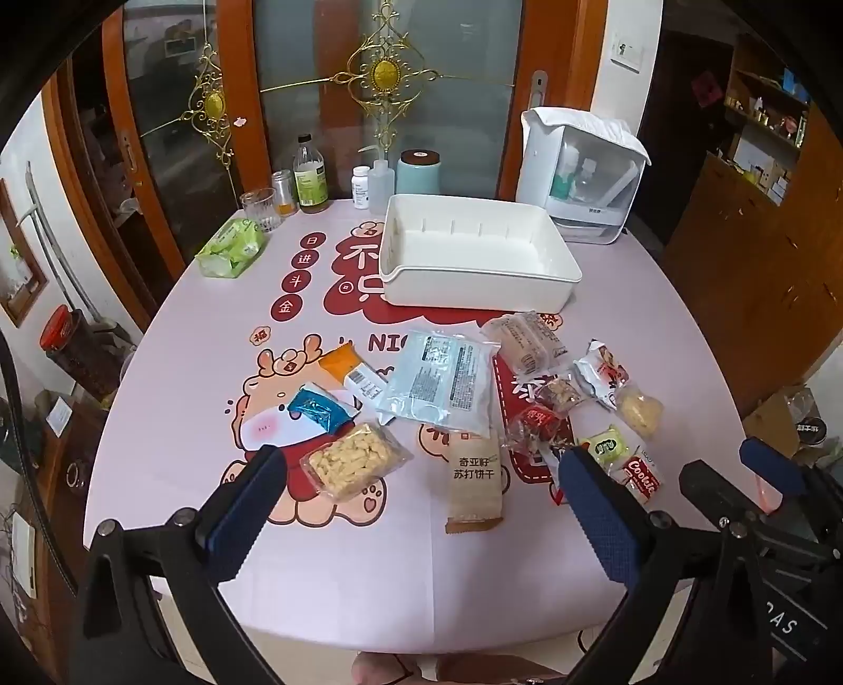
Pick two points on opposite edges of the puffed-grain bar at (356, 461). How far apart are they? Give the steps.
Physical span ~ 6.1 cm
Endpoints: (341, 437), (372, 484)
Apparent span = sqrt((372 - 341)**2 + (484 - 437)**2) = 56 px
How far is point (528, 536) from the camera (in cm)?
30.8
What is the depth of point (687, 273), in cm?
158.5
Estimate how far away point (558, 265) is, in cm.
52.4
